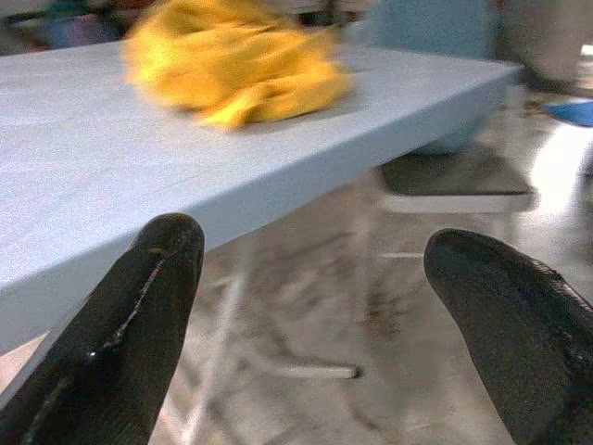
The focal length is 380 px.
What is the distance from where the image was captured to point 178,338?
0.08 metres

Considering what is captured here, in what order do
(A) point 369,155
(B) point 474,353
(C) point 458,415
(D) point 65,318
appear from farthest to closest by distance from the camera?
(C) point 458,415
(A) point 369,155
(B) point 474,353
(D) point 65,318

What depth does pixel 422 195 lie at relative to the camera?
0.82 meters

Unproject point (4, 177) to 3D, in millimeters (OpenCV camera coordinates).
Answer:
(-205, -31, 260)

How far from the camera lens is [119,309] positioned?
6.1 cm

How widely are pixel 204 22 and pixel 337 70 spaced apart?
0.440 ft

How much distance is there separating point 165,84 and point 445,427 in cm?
85.3

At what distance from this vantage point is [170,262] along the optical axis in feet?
0.25

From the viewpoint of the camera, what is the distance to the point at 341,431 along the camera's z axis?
2.633ft

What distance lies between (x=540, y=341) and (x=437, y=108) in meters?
0.33

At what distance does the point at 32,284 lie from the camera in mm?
172

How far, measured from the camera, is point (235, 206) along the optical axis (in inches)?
9.26

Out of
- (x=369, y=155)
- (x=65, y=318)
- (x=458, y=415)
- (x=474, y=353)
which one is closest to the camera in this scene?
(x=65, y=318)

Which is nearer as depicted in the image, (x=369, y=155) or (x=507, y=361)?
(x=507, y=361)

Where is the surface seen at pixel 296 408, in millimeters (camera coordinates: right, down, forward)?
(-5, 417, 839)

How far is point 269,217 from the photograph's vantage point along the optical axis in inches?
10.05

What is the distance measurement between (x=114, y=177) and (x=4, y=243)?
0.250ft

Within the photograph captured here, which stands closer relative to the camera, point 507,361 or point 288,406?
point 507,361

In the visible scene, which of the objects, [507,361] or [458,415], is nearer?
[507,361]

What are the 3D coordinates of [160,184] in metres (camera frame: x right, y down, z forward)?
(-0.088, -0.024, 0.240)

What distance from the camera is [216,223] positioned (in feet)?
0.75

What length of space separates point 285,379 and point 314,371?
0.08m

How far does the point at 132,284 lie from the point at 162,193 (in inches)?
6.90
